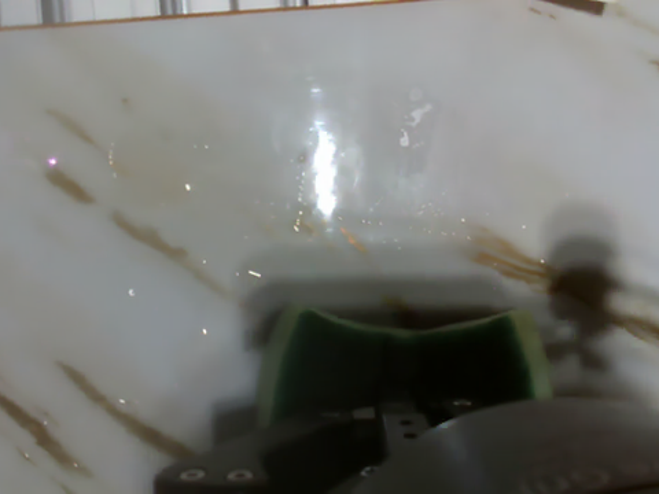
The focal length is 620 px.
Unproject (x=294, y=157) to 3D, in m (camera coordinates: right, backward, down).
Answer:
(-0.013, -0.233, -0.034)

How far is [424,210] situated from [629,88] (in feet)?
0.288

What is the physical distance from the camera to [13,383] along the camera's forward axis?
23.0 centimetres

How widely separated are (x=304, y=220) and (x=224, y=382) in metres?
0.068

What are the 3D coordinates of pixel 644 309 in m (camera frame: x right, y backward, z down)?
(0.118, -0.239, 0.023)

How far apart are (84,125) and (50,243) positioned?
0.151 ft

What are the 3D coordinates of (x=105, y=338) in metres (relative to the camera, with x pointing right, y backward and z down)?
(-0.085, -0.231, 0.034)

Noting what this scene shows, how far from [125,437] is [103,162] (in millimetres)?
104

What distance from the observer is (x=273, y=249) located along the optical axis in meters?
0.233

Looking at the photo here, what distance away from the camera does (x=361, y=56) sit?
0.233m

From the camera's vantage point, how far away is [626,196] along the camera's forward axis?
238 mm

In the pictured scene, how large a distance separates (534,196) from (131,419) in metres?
0.173

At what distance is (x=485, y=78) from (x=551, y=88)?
25mm

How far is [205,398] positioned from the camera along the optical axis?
23.3cm

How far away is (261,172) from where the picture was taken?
233 millimetres

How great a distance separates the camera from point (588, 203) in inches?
9.33

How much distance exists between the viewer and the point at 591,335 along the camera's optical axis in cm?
23.8

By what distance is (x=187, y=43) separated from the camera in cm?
23.1
